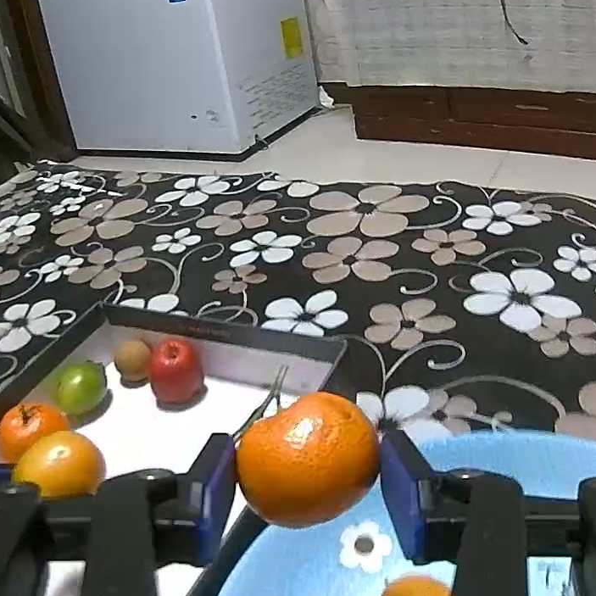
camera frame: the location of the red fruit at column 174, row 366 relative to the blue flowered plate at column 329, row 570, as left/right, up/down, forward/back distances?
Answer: Left 0.082 m; up 0.072 m; forward 0.104 m.
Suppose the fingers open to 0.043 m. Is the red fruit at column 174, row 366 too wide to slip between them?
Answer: No.
